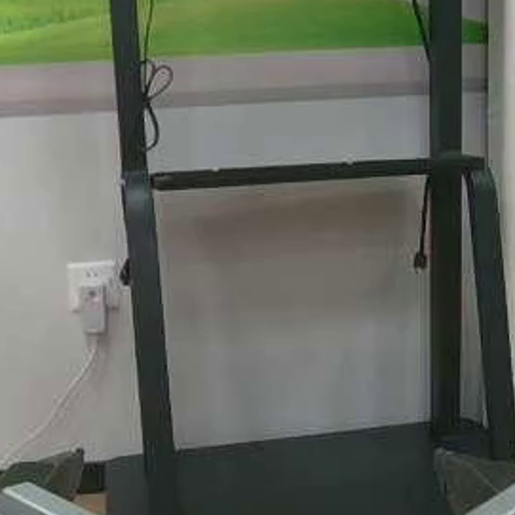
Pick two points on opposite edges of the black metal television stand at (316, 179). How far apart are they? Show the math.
Physical size ≈ 55.2 cm
Edges: (122, 182), (491, 177)
Size in the image = √((491 − 122)² + (182 − 177)²) = 369 px
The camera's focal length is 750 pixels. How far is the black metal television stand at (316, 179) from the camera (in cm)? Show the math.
Depth = focal length × physical size ÷ size in the image = 750 × 55.2 ÷ 369 = 112.2 cm
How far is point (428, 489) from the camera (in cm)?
115.3
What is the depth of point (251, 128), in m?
1.305
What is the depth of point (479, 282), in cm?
112.6
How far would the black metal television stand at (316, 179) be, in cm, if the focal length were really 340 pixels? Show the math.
Depth = focal length × physical size ÷ size in the image = 340 × 55.2 ÷ 369 = 50.9 cm
